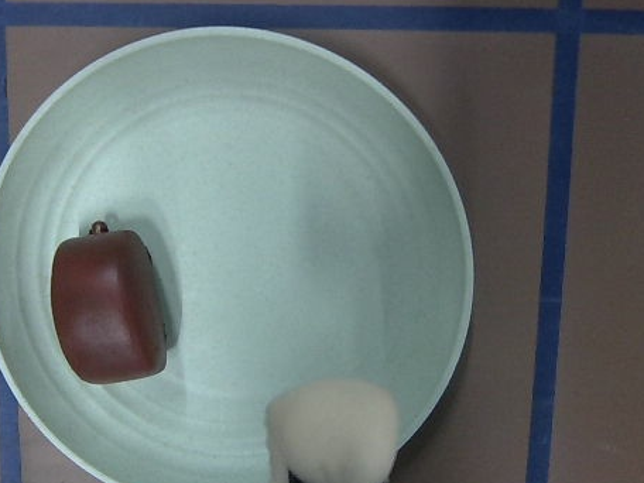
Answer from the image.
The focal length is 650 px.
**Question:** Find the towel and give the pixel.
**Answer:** I don't see any towel in this image.

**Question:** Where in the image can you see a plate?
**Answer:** (291, 156)

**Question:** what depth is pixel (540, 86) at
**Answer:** It's about 27.9cm away.

